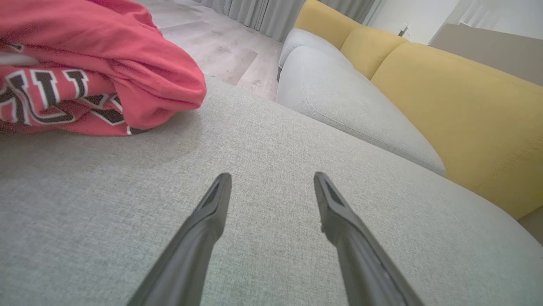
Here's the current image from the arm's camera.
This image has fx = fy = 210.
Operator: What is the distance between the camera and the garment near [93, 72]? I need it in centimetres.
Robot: Somewhere near 15.0 cm.
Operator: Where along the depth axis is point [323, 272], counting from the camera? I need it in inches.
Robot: Its depth is about 6.4 in.
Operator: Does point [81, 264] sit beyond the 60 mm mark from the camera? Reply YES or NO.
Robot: YES
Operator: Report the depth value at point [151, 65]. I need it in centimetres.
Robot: Looks like 16.2 cm.
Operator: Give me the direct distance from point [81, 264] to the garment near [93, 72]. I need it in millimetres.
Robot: It's about 134 mm.
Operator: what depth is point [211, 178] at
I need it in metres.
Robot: That's 0.186 m.
